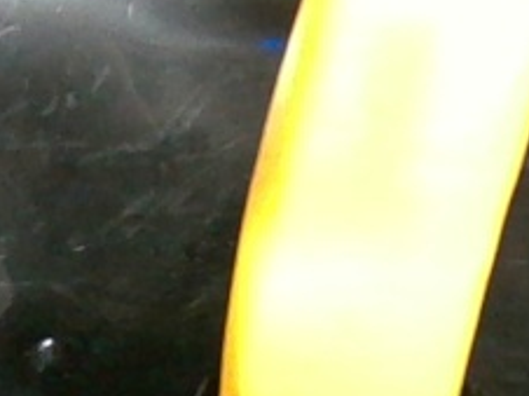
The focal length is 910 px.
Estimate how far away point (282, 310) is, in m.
0.12
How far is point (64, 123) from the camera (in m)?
0.19
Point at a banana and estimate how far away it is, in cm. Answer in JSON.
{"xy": [422, 41], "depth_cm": 11.3}
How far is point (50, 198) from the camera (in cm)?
19.1
